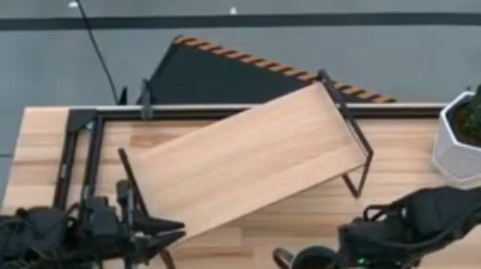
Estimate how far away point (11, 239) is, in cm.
80.5
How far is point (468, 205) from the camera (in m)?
0.691
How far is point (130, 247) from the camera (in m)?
0.806
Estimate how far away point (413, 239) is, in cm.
71.1
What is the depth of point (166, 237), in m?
0.825
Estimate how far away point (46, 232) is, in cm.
73.2
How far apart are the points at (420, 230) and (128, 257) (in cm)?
42.1
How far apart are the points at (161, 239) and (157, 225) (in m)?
0.026
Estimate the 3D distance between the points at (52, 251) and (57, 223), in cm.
4.8
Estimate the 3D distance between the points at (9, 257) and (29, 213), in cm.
10.1
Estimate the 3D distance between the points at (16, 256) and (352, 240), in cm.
49.1
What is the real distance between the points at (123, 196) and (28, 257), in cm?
15.9
